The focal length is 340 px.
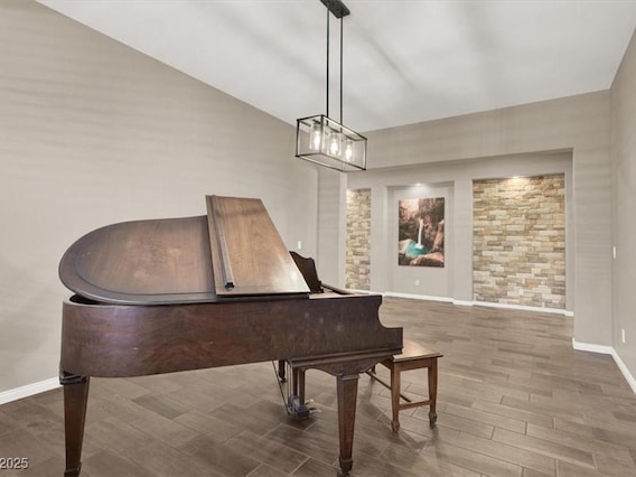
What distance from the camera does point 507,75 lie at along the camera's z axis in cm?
372

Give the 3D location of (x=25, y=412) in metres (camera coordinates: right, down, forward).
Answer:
(-2.06, 1.23, 2.44)

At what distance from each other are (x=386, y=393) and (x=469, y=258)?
4353mm

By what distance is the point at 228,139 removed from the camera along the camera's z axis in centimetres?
437

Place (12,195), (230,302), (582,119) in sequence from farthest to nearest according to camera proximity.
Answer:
(582,119), (12,195), (230,302)

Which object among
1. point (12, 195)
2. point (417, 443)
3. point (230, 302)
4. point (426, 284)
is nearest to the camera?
point (230, 302)

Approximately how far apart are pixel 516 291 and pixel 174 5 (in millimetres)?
6478

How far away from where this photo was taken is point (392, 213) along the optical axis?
24.5 ft

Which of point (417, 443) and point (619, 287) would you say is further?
point (619, 287)

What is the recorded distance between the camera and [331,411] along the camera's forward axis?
2432mm

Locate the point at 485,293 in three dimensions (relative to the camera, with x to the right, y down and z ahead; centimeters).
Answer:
(316, 105, 638)

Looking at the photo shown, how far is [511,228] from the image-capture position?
6.17 m

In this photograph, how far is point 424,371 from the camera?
10.3 feet

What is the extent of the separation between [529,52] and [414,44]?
1.15 metres

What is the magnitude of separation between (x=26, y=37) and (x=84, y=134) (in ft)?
2.52

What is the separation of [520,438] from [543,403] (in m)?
0.64

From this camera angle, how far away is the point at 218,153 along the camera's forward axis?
13.9ft

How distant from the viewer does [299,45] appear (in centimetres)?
323

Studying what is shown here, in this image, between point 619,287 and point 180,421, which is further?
point 619,287

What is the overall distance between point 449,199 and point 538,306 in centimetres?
248

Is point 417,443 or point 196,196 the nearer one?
point 417,443

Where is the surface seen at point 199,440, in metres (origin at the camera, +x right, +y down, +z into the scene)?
(-0.71, 1.23, 2.08)

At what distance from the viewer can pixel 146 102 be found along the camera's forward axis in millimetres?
3470
